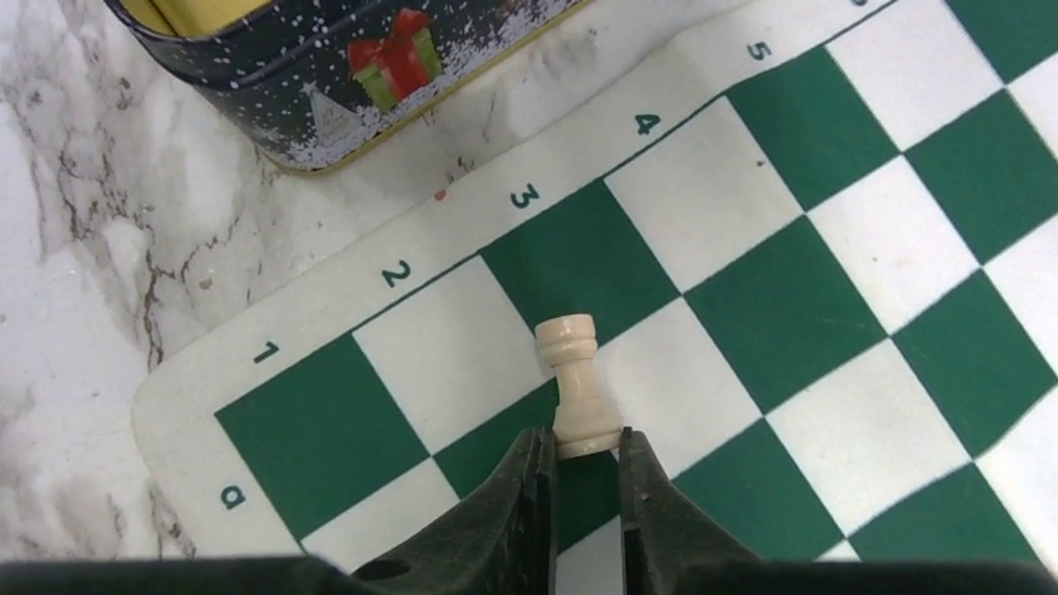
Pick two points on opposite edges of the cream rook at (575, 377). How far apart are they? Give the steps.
True size ≈ 3.2 cm
Opposite edges: (560, 316), (594, 452)
Size in pixels = √((594 - 560)² + (452 - 316)²) = 140 px
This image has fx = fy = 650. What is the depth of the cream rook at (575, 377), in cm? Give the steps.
Distance from the camera = focal length × true size / size in pixels = 650 × 3.2 / 140 = 14.9 cm
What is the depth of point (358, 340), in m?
0.158
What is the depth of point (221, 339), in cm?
15.6
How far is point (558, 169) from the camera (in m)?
0.166
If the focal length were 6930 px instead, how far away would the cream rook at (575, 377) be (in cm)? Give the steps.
Distance from the camera = focal length × true size / size in pixels = 6930 × 3.2 / 140 = 158.4 cm
